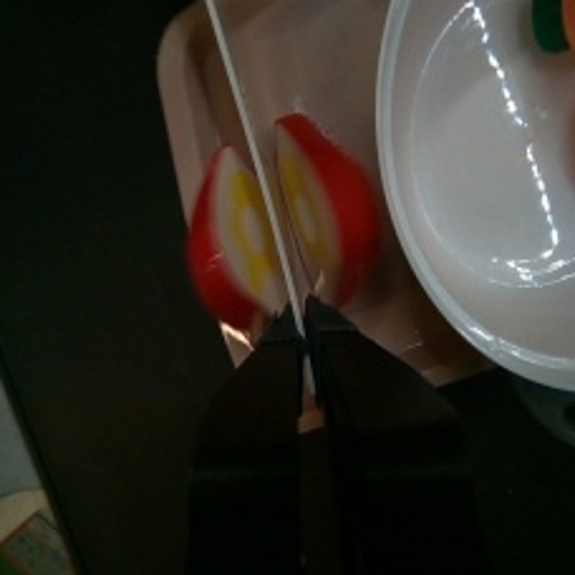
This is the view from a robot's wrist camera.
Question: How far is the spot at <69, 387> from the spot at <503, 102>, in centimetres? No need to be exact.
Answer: Around 24 centimetres, point to point.

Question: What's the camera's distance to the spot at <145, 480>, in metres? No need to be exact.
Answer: Depth: 0.21 metres.

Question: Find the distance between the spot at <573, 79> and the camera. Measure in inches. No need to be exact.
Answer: Its depth is about 6 inches.

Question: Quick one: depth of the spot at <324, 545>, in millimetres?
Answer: Somewhere near 195 millimetres.

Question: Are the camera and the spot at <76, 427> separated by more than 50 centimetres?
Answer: no

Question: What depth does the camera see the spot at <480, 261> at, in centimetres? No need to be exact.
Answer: 16 centimetres, roughly.

